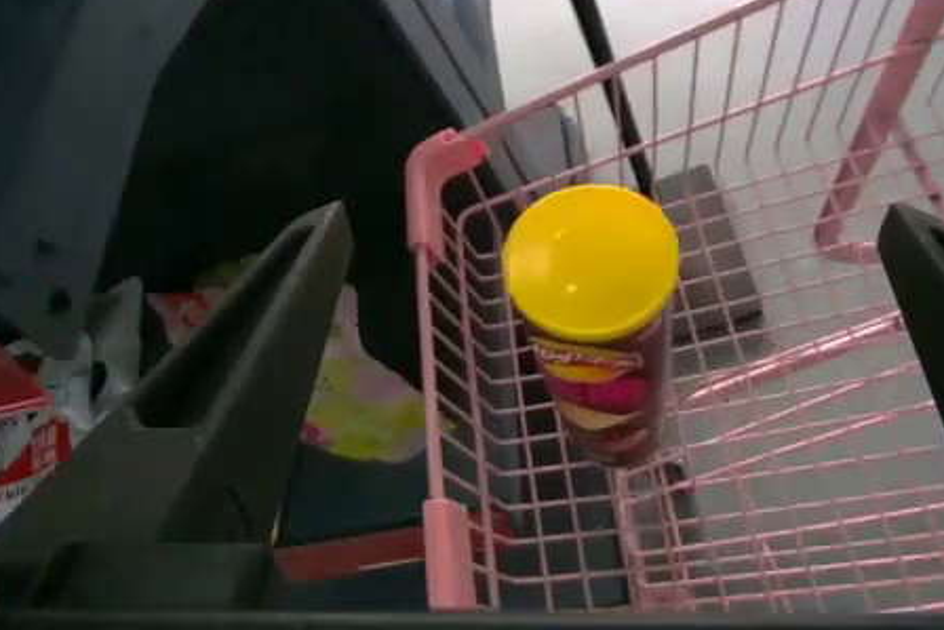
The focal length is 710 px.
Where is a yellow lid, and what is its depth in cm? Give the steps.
Location: (591, 243)
Edges: (504, 264), (677, 264)
Span in the image = 677 - 504 = 173 px
Real span ≈ 7.1 cm
Distance = focal length * real span / span in the image = 710 * 7.1 / 173 = 29.1 cm
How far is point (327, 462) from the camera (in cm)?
60.6
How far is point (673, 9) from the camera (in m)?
1.60
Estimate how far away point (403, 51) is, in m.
0.53
